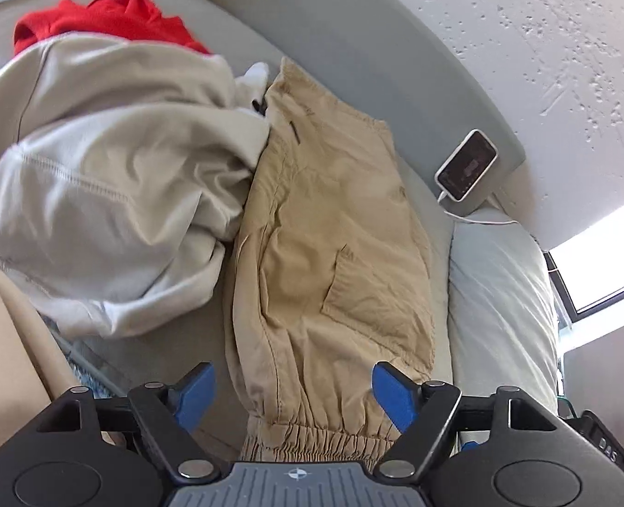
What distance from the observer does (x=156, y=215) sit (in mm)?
161

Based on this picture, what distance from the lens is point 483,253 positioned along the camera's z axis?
2.044 ft

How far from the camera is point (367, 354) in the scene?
228 mm

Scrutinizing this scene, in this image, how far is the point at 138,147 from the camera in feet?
0.489

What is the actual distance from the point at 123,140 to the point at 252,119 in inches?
4.37

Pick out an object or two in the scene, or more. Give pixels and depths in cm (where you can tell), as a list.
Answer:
- grey sweatshirt [100, 182]: 13.4 cm
- elastic cuff [308, 442]: 17.7 cm
- phone [467, 166]: 67.7 cm
- red garment [110, 16]
- tan cargo trousers [333, 256]: 26.9 cm

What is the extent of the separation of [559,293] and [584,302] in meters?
0.153

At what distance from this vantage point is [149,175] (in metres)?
0.161

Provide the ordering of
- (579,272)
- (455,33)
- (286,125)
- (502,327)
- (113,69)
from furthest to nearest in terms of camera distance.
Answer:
(579,272), (455,33), (502,327), (286,125), (113,69)

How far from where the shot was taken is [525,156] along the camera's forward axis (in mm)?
682

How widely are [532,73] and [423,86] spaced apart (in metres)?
0.322

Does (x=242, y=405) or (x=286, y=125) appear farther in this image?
(x=286, y=125)

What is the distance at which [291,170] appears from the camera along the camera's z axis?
0.909 feet

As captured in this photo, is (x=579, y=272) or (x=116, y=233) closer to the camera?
(x=116, y=233)

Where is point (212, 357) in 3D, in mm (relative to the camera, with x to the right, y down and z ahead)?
(-65, 68, 212)

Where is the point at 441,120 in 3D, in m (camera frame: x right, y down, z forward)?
(0.273, -0.285, 0.655)

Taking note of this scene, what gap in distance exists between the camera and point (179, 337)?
0.669 ft

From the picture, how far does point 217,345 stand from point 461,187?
64.6cm
